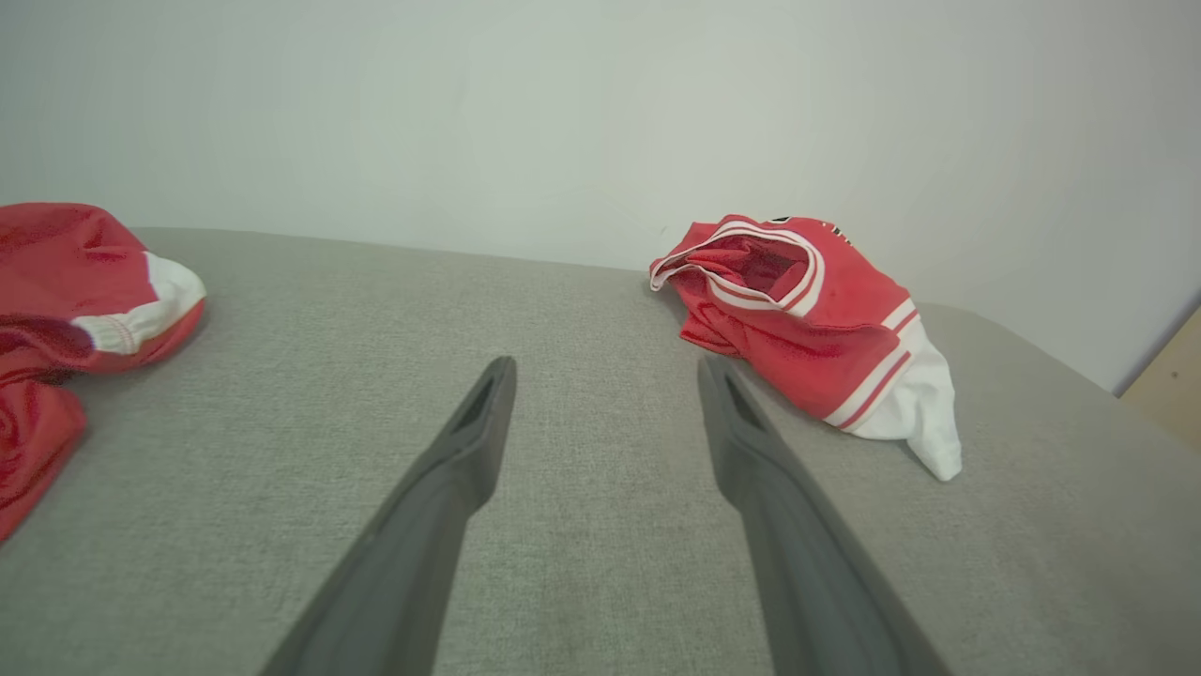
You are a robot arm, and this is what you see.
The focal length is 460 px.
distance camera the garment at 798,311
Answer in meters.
0.280 m

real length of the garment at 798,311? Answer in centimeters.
23.8 cm

